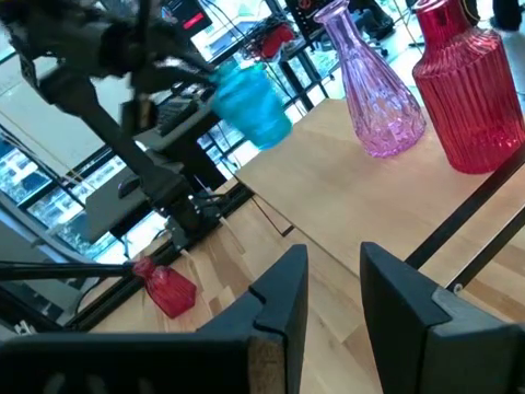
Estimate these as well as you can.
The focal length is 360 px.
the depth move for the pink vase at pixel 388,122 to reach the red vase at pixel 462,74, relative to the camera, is closer
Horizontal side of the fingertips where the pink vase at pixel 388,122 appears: right
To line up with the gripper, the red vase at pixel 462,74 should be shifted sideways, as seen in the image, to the left.
